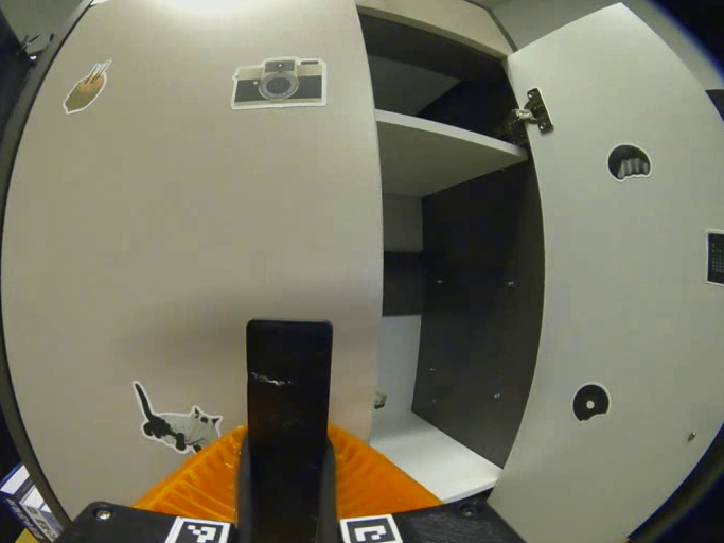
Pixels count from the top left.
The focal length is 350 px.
Could you estimate how far the spot at (408,155) is from the camera? Round it. Around 0.37 m.
In this image, is the spot at (534,349) over 0.14 m away from the camera? Yes.
how far is the spot at (402,336) from the spot at (534,349) in real life
Round it. Around 0.28 m.
Not the pixel distance, the real one: how far is the spot at (264,459) from the spot at (465,319)? Round it. Around 0.40 m.
